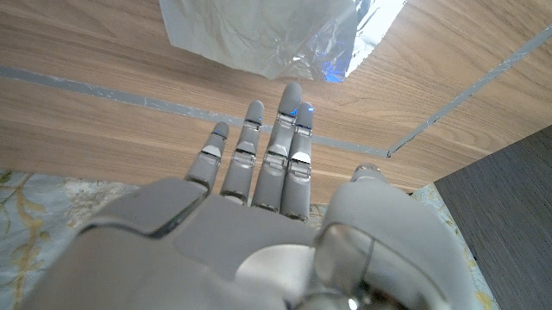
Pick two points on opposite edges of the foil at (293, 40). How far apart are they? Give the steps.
Actual span ~ 22.5 cm
Edges: (170, 40), (380, 40)
Span in the image = 380 - 170 = 210 px
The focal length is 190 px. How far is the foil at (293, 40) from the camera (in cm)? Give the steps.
Distance from the camera = focal length * actual span / span in the image = 190 * 22.5 / 210 = 20.4 cm
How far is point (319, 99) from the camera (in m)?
0.272
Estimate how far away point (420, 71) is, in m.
0.243
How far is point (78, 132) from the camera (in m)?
0.308
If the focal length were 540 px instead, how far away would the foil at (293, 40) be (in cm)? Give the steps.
Distance from the camera = focal length * actual span / span in the image = 540 * 22.5 / 210 = 57.9 cm
